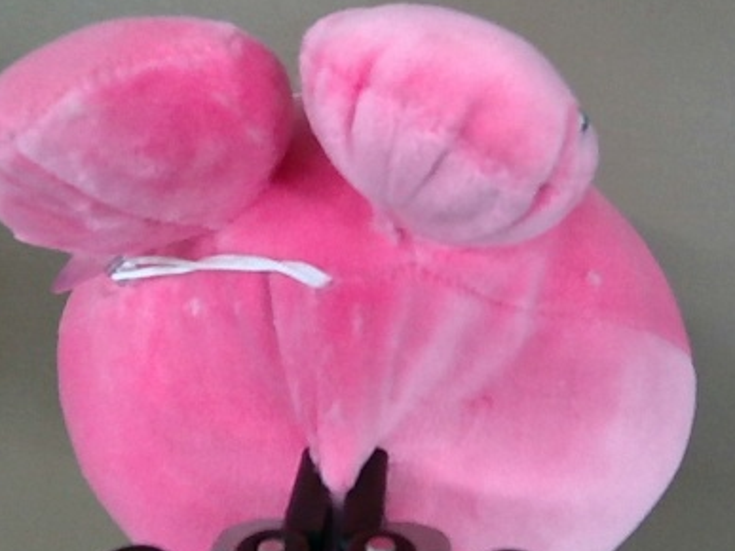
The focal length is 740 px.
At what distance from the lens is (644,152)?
304 mm

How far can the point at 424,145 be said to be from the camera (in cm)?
14.5

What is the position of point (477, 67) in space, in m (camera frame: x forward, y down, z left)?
(0.149, -0.043, -0.023)

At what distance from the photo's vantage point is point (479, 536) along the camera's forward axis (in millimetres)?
163

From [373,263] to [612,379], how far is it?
61mm

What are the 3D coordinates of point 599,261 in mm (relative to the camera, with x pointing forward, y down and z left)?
(167, -3, -53)

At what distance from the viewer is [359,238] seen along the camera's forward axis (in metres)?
0.16

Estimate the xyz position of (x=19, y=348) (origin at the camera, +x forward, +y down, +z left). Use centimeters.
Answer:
(33.2, 3.2, 15.3)

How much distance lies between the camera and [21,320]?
329 millimetres

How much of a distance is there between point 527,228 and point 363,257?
35 millimetres

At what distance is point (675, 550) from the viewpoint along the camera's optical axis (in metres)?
0.34

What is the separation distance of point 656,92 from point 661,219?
0.177 ft

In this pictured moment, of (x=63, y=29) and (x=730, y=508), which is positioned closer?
(x=63, y=29)

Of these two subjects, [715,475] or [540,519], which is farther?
[715,475]

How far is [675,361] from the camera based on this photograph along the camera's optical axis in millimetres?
171

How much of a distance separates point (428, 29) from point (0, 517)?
31.2 centimetres

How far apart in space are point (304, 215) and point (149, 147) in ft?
0.12

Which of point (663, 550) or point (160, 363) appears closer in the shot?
point (160, 363)

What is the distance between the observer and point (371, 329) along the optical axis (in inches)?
6.12

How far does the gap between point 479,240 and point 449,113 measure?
2.8cm

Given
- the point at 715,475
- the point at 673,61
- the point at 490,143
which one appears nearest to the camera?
the point at 490,143

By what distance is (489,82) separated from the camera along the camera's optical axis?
0.15 m

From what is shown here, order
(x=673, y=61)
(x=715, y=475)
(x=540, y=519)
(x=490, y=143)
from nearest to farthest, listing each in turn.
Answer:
1. (x=490, y=143)
2. (x=540, y=519)
3. (x=673, y=61)
4. (x=715, y=475)
